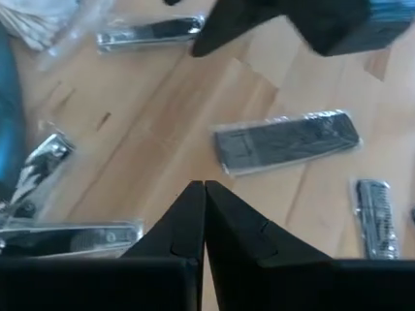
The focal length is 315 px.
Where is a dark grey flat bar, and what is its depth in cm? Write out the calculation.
Position in the image: (286, 140)
Opposite edges: (283, 116), (290, 164)
Apparent size = sqrt((290 - 283)**2 + (164 - 116)**2) = 49 px
True size ~ 3.7 cm
Distance from the camera = focal length * true size / apparent size = 315 * 3.7 / 49 = 23.8 cm
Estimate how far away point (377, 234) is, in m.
0.230
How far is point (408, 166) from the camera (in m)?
0.264
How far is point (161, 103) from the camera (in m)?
0.214
